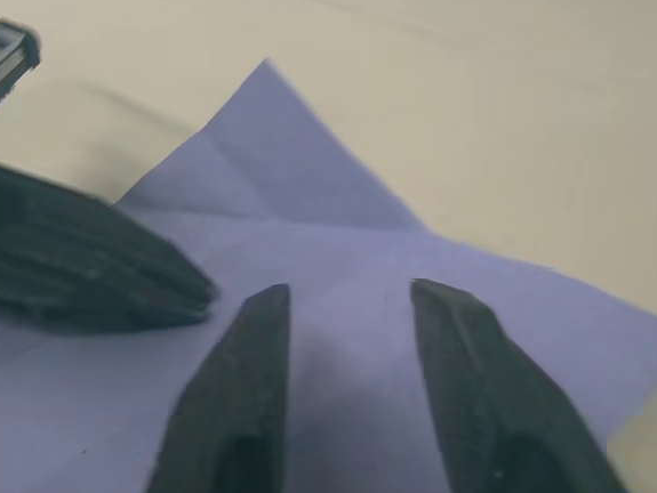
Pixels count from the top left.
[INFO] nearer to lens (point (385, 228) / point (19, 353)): point (19, 353)
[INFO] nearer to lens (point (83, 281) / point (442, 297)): point (442, 297)
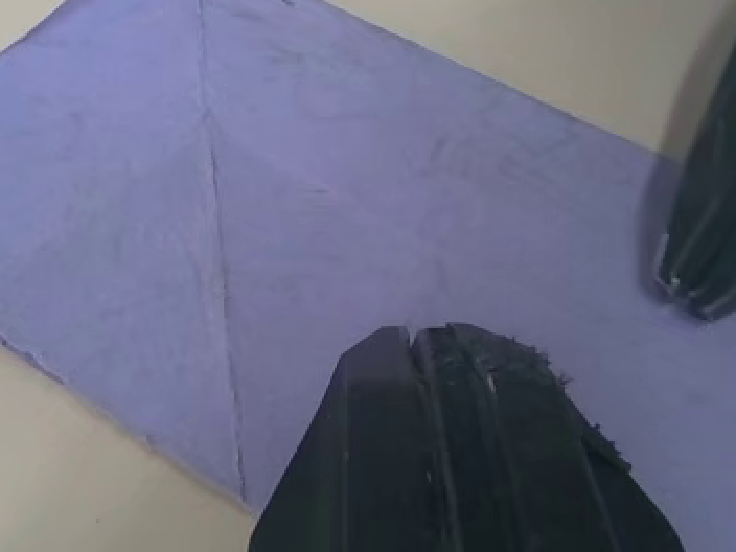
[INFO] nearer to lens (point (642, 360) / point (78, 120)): point (642, 360)
